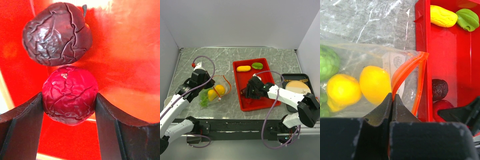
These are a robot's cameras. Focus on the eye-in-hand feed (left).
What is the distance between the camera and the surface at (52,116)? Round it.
5in
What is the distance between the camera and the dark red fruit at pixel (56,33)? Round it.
4in
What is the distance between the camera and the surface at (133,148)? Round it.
2in
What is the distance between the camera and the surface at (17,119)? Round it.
3in
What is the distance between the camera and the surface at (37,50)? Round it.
5in
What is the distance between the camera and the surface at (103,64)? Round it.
7in
